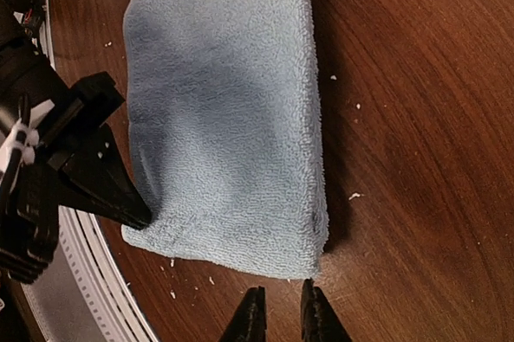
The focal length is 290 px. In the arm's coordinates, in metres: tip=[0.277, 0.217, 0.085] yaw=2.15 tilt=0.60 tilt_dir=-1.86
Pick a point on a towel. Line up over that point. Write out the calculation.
Towel: pixel (224, 100)
Going straight down, the gripper lands at: (336, 241)
Error right in the image ≈ -0.065 m
Error up in the image ≈ 0.085 m
Image right, in the arm's axes = (cos(yaw), sin(yaw)) = (cos(2.15), sin(2.15)) = (-0.547, 0.837)
Image up, in the arm's axes = (-sin(yaw), cos(yaw)) = (-0.837, -0.547)
Move = error right × image right + error up × image up = -0.065 × (-0.547, 0.837) + 0.085 × (-0.837, -0.547) = (-0.036, -0.101) m
New position = tip + move = (0.277, 0.217) + (-0.036, -0.101) = (0.241, 0.116) m
Length of the move = √((-0.036)² + (-0.101)²) = 0.107 m
Lined up before the move (within 0.02 m)? 0.107 ≥ 0.02, so no
